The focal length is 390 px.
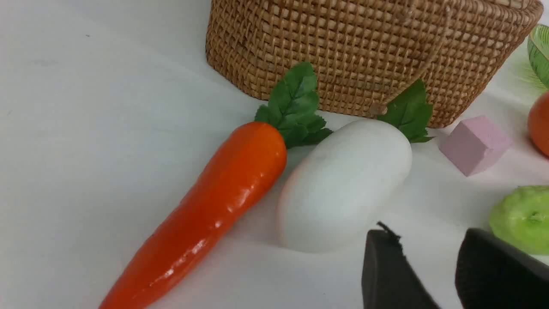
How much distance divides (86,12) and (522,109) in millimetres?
458

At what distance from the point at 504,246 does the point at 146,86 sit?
0.847 ft

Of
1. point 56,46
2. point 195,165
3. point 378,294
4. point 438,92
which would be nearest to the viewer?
point 378,294

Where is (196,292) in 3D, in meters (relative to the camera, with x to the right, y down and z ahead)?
(-0.041, 0.067, 0.196)

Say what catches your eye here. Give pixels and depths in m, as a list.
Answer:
- radish [342, 184]: 0.216 m
- carrot [206, 215]: 0.197 m

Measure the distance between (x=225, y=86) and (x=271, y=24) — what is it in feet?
0.230

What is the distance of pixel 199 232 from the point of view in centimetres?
19.1

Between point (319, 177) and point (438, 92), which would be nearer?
point (319, 177)

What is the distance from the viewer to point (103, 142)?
0.242 meters

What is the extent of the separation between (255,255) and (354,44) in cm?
17.2

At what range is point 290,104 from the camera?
0.867 feet

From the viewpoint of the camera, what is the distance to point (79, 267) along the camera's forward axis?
18.6 cm

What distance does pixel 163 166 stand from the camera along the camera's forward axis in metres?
0.244

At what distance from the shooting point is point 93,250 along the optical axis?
194 mm

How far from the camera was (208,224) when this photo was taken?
195 mm

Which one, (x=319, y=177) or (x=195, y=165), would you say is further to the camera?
(x=195, y=165)

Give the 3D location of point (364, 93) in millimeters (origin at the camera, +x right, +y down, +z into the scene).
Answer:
(72, -55, 323)

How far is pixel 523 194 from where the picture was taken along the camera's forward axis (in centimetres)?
27.1
